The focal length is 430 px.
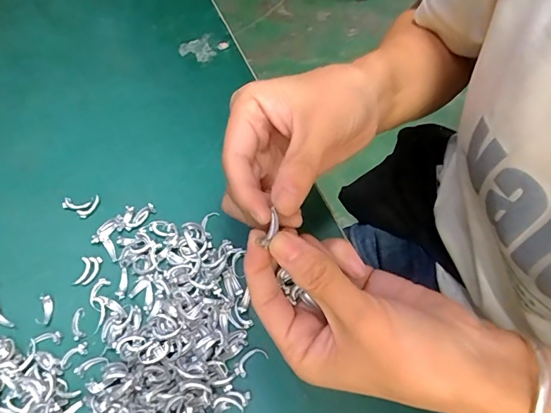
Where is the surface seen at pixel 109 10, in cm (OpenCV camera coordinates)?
(-16.5, -19.5, 43.2)

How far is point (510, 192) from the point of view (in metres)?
0.251

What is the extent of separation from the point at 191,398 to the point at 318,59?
4.580ft

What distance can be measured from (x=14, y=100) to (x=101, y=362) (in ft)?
0.838

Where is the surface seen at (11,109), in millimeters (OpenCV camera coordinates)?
(-233, -86, 382)

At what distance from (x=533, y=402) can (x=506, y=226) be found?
0.107 metres

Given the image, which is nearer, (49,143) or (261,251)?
(261,251)

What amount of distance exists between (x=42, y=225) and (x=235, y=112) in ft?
0.651

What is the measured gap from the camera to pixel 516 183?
24.6cm

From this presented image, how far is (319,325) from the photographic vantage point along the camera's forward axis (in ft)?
0.712

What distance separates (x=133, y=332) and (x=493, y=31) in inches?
11.55

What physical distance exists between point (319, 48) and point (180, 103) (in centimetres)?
123.6

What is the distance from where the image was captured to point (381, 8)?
1593 mm

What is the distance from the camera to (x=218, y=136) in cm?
36.1

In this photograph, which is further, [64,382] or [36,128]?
[36,128]

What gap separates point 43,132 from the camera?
14.37 inches

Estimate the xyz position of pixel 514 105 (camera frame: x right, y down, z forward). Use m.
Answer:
(0.133, -0.057, 0.241)

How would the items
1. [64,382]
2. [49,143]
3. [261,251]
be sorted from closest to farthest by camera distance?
[261,251] < [64,382] < [49,143]

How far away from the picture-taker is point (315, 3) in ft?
5.082

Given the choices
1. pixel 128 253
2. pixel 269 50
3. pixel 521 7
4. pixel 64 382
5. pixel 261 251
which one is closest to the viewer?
pixel 261 251

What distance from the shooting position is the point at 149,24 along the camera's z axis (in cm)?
42.3

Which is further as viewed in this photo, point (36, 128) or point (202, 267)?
point (36, 128)

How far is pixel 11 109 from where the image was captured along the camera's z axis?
0.383m
